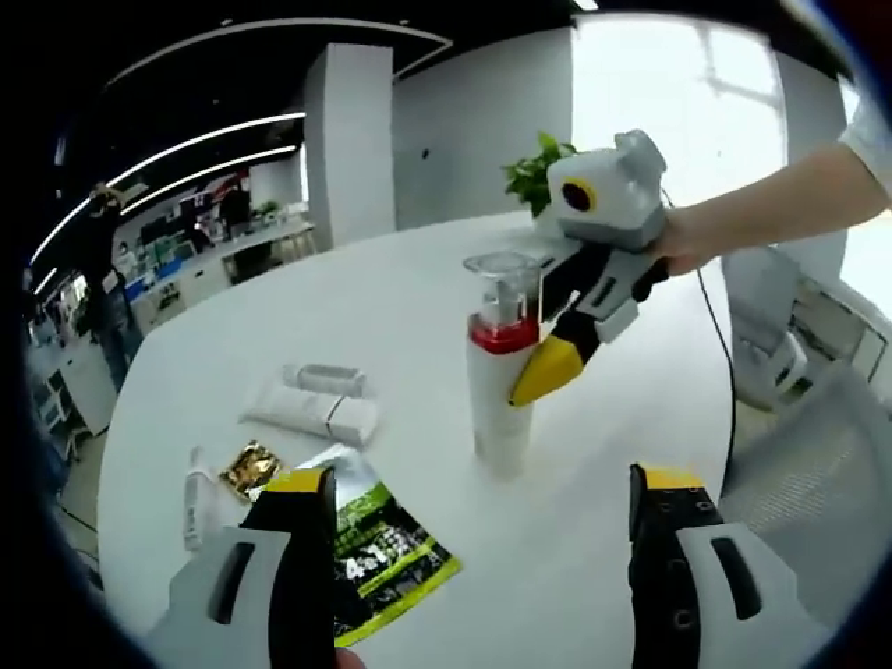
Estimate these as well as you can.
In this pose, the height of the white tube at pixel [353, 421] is 28 mm.
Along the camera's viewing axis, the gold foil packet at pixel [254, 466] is 213 mm out.
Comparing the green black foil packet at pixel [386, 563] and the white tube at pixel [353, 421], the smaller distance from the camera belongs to the green black foil packet.
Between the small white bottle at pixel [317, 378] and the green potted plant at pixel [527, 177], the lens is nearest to the small white bottle.
